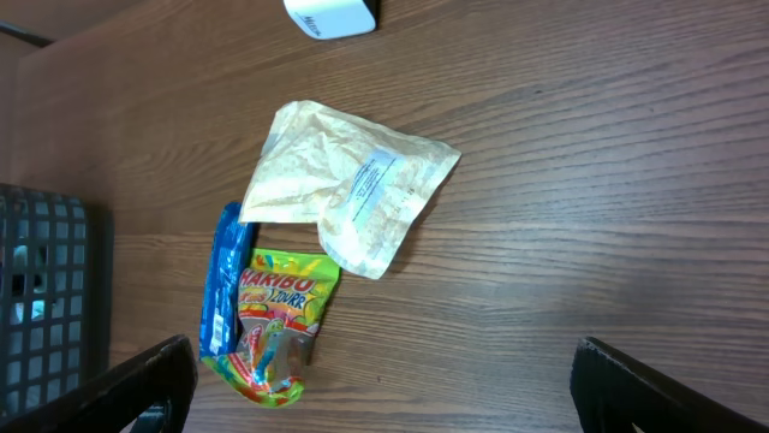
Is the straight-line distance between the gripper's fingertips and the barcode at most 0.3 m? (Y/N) N.
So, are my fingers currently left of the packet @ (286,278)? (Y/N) N.
